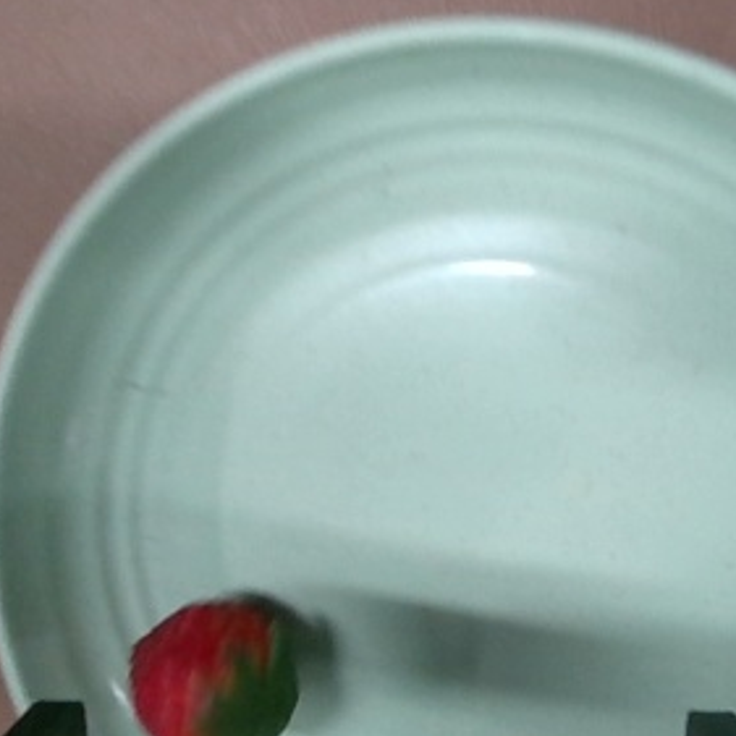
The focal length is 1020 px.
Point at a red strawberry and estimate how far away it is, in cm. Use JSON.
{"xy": [213, 674], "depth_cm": 19.6}
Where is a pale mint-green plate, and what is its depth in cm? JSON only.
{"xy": [504, 344], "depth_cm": 19.0}
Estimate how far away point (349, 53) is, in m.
0.163
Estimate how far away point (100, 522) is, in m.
0.210
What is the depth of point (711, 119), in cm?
15.7
